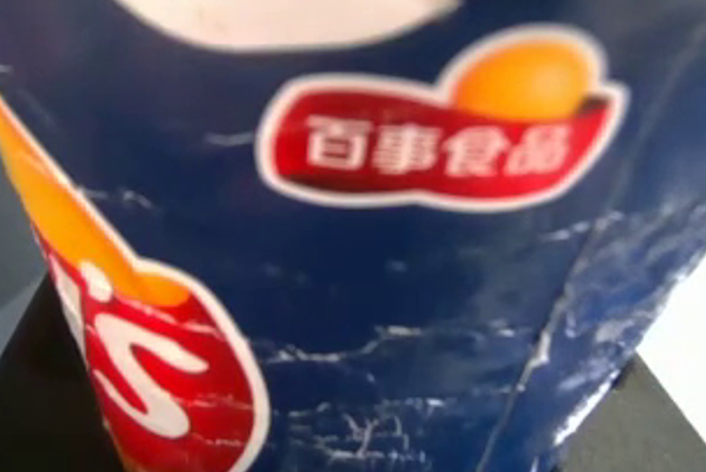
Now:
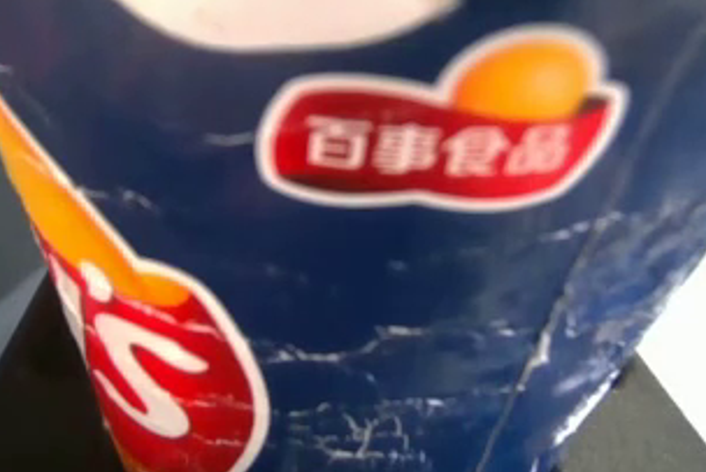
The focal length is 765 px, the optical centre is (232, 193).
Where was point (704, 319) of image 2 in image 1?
out of view
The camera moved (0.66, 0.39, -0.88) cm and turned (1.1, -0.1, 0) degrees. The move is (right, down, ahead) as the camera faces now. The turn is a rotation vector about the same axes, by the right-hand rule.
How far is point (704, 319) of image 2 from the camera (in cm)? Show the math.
Same point in image 1: out of view, so can't triangulate
Depth by eye ≈ 44.6 cm
